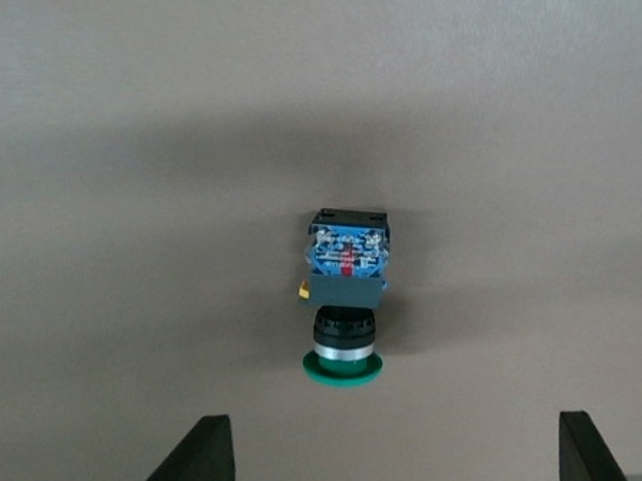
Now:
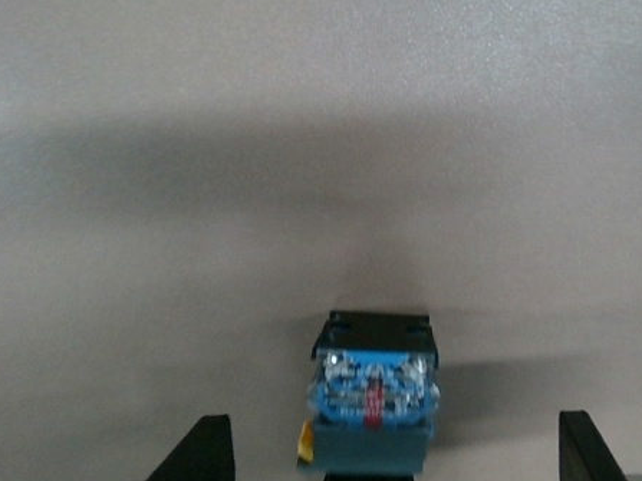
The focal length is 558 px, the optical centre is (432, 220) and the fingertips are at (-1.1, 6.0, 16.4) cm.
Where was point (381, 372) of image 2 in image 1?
[351, 239]
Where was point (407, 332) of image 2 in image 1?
[370, 219]
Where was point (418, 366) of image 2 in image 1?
[375, 237]
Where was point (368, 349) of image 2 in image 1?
[344, 225]
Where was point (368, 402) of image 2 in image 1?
[343, 259]
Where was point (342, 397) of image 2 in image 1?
[327, 255]
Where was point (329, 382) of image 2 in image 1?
[319, 245]
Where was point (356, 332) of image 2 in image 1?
[337, 218]
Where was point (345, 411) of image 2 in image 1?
[329, 264]
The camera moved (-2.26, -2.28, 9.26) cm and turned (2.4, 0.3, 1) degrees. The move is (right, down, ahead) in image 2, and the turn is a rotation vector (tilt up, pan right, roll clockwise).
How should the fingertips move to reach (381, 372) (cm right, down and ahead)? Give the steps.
Same point in image 1: (351, 239)
Lens distortion: small
Without the rotation = (351, 239) rotated by (-2.4, -0.3, -1) degrees = (348, 264)
Shift in y = 264 - 372 = -108 px
Pixels from centre = 264 - 220 = 44 px
Depth = (focal length * move down - pixels from centre * move ahead) / shift = (558 * (-2.28) - 44 * 9.26) / (-108) = (-1272.24 - 407.44) / (-108) = -1679.68 / (-108) = 15.6 cm
Right of the camera = (x - centre x) * depth / focal length = (381 - 432) * 15.6 / 558 = -1.4 cm
Down from the camera = (y - centre y) * depth / focal length = (372 - 220) * 15.6 / 558 = 4.2 cm
From the fingertips = (right, down, depth) - fingertips = (-1.4, 4.2, 15.6) - (-1.1, 6.0, 16.4) = (-0.3, -1.8, -0.8) cm
Between the fingers? maybe
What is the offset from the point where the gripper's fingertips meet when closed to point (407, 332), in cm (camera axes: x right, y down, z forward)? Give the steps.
Same point in image 1: (370, 219)
Lens distortion: small
Without the rotation = (370, 219) rotated by (-2.4, -0.3, -1) degrees = (367, 244)
Shift in y = 244 - 332 = -88 px
Pixels from centre = 244 - 220 = 24 px
Depth = (focal length * move down - pixels from centre * move ahead) / shift = (558 * (-2.28) - 24 * 9.26) / (-88) = (-1272.24 - 222.24) / (-88) = -1494.48 / (-88) = 17.0 cm
Right of the camera = (x - centre x) * depth / focal length = (407 - 432) * 17.0 / 558 = -0.8 cm
Down from the camera = (y - centre y) * depth / focal length = (332 - 220) * 17.0 / 558 = 3.4 cm
From the fingertips = (right, down, depth) - fingertips = (-0.8, 3.4, 17.0) - (-1.1, 6.0, 16.4) = (0.3, -2.6, 0.6) cm
Between the fingers? no
